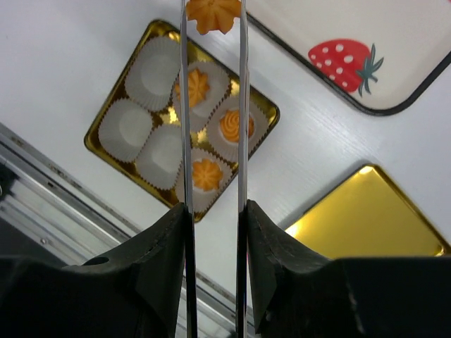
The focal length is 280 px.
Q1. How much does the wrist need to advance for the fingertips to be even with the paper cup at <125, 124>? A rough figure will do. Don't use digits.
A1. one hundred ninety millimetres

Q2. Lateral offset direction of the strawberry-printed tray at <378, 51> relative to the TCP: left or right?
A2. right

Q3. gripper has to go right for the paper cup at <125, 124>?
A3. no

